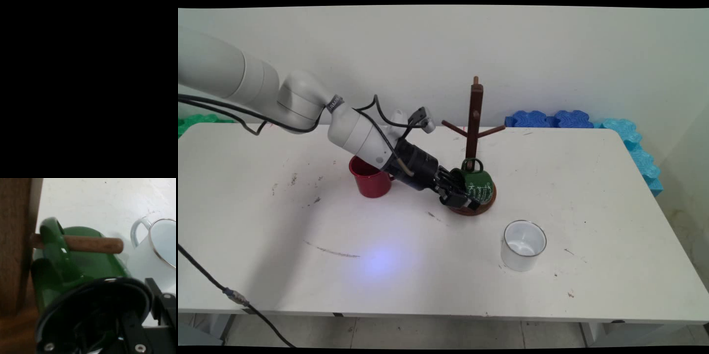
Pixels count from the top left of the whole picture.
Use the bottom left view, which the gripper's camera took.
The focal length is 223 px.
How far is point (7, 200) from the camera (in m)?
0.104
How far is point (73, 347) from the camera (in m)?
0.109
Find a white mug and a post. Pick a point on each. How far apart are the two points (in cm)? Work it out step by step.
White mug: at (173, 250), depth ≈ 32.8 cm
Post: at (9, 239), depth ≈ 12.4 cm
Difference across the image ≈ 15.7 cm
Depth difference = 32.8 − 12.4 = 20.4 cm
Straight-line distance = √(difference across the image² + depth difference²) = √(15.7² + 20.4²) = 25.7 cm
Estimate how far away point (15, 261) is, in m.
0.139
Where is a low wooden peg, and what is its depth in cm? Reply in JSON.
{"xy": [92, 244], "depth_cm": 12.3}
